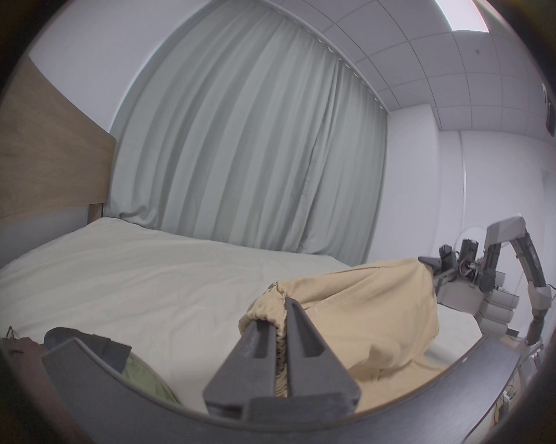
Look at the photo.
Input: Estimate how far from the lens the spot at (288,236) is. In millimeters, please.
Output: I'd say 1308 mm.
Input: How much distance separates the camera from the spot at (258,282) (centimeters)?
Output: The spot at (258,282) sits about 57.3 cm away.
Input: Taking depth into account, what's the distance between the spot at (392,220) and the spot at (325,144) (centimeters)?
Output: They're about 141.9 cm apart.
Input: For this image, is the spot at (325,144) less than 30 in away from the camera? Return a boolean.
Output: False
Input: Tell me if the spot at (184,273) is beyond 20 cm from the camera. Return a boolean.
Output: True
